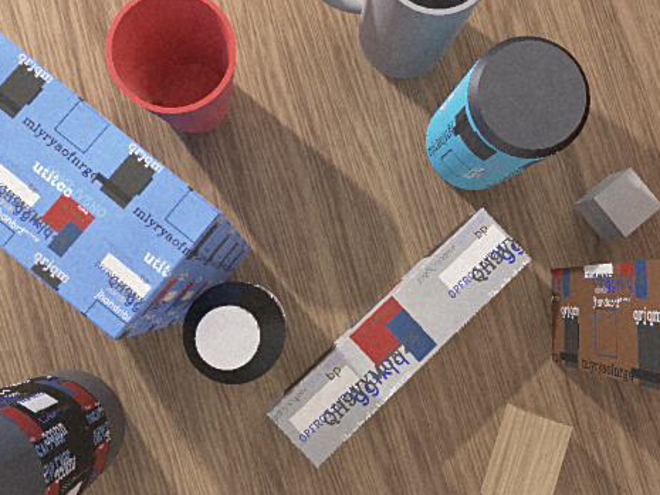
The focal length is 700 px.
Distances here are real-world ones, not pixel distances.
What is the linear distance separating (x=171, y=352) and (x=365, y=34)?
246mm

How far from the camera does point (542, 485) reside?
438mm

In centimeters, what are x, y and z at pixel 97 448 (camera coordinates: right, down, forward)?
(-13.1, 11.3, 39.2)

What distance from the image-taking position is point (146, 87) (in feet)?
1.444

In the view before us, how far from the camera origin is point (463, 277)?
442 mm

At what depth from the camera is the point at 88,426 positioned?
385mm

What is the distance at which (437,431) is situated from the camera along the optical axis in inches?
18.54

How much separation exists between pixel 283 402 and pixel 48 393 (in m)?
0.135

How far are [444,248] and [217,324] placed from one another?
17.2 centimetres

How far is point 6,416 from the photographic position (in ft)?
1.026

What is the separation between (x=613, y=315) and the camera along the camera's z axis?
0.388m

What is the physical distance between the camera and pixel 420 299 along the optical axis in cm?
44.0

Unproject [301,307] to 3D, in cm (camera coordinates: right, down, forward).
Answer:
(-1.9, 4.0, 47.1)

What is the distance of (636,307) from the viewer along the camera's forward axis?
36.3 centimetres

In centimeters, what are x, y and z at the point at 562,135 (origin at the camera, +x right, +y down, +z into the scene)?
(12.2, -5.9, 36.3)
